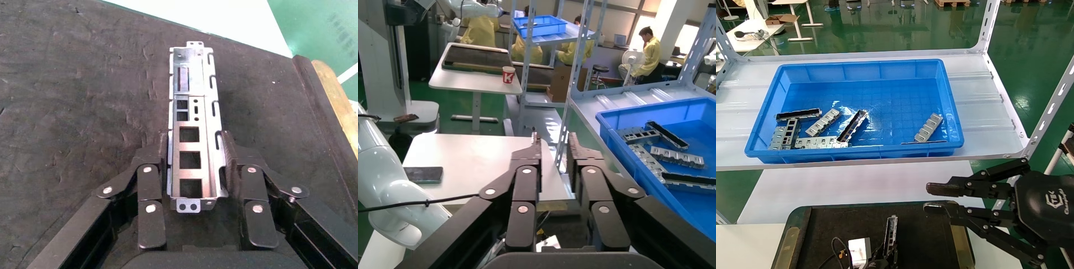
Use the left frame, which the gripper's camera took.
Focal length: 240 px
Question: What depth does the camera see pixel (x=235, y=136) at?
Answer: about 22.2 centimetres

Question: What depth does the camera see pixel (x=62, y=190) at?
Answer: about 14.4 centimetres

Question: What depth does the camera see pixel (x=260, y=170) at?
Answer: about 11.4 centimetres

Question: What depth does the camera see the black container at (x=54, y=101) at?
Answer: about 17.0 centimetres

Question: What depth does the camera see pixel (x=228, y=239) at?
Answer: about 17.1 centimetres

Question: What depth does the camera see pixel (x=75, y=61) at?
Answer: about 19.3 centimetres

